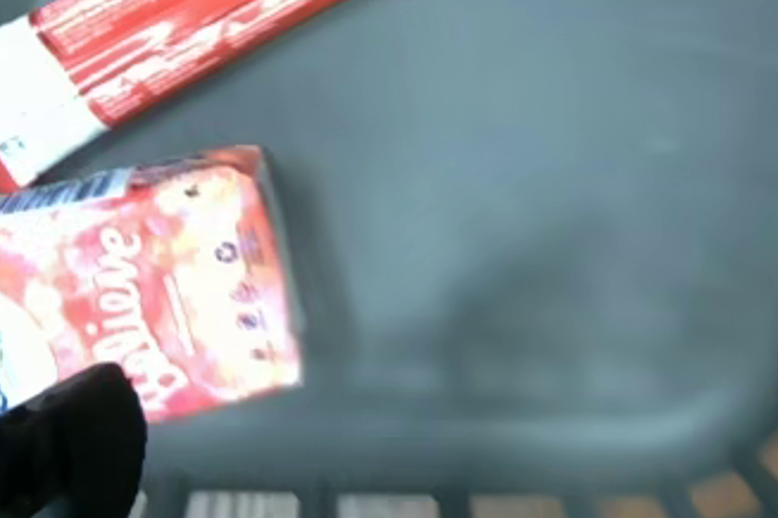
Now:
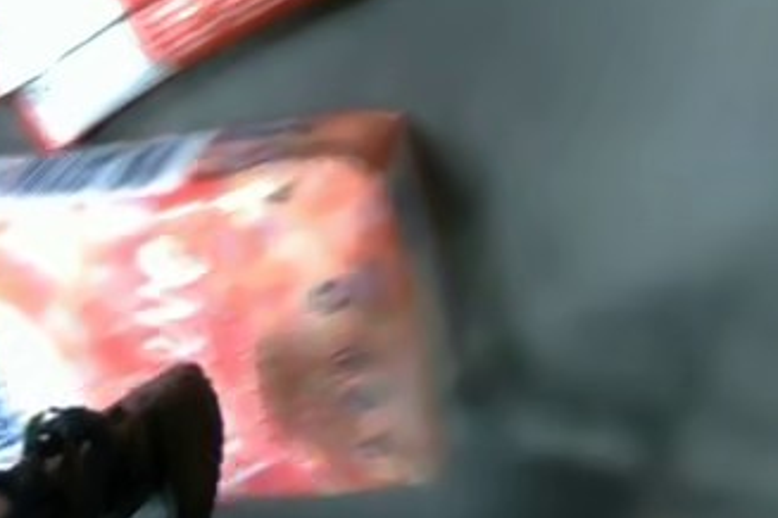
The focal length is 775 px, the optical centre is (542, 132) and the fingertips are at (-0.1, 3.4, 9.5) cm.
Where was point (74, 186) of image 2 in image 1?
[45, 204]
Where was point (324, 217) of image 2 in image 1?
[220, 201]
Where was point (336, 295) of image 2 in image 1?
[229, 252]
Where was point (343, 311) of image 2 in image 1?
[234, 262]
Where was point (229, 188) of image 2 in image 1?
[157, 191]
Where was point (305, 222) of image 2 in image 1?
[208, 206]
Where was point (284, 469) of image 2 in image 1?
[198, 382]
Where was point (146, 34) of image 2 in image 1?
[94, 104]
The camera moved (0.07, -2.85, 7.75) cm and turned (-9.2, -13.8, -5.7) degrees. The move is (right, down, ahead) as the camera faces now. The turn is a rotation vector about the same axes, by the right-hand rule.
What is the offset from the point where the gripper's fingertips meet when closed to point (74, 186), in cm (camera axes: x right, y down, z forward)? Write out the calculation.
Match in image 1: (45, 204)
Lens distortion: small
With the camera's turn undone = (45, 204) rotated by (9.2, 13.8, 5.7) degrees = (278, 42)
Shift in x = 278 - 74 = 204 px
Pixels from centre = 278 - 542 = -264 px
Depth = (focal length * move right - pixels from centre * move ahead) / shift = (775 * 0.07 - (-264) * 7.75) / 204 = (54.25 - (-2046)) / 204 = 2100.25 / 204 = 10.3 cm
Right of the camera = (x - centre x) * depth / focal length = (74 - 542) * 10.3 / 775 = -6.2 cm
Down from the camera = (y - centre y) * depth / focal length = (186 - 132) * 10.3 / 775 = 0.7 cm
From the fingertips = (right, down, depth) - fingertips = (-6.2, 0.7, 10.3) - (-0.1, 3.4, 9.5) = (-6.1, -2.7, 0.8) cm
Would the fingertips close on that exact spot? no
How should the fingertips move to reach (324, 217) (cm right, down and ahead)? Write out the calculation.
Match in image 1: (220, 201)
Lens distortion: small
With the camera's turn undone = (220, 201) rotated by (9.2, 13.8, 5.7) degrees = (423, 54)
Shift in y = 54 - 217 = -163 px
Pixels from centre = 54 - 132 = -78 px
Depth = (focal length * move down - pixels from centre * move ahead) / shift = (775 * (-2.85) - (-78) * 7.75) / (-163) = (-2208.75 - (-604.5)) / (-163) = -1604.25 / (-163) = 9.8 cm
Right of the camera = (x - centre x) * depth / focal length = (324 - 542) * 9.8 / 775 = -2.8 cm
Down from the camera = (y - centre y) * depth / focal length = (217 - 132) * 9.8 / 775 = 1.1 cm
From the fingertips = (right, down, depth) - fingertips = (-2.8, 1.1, 9.8) - (-0.1, 3.4, 9.5) = (-2.7, -2.3, 0.3) cm
Would the fingertips close on that exact spot? no
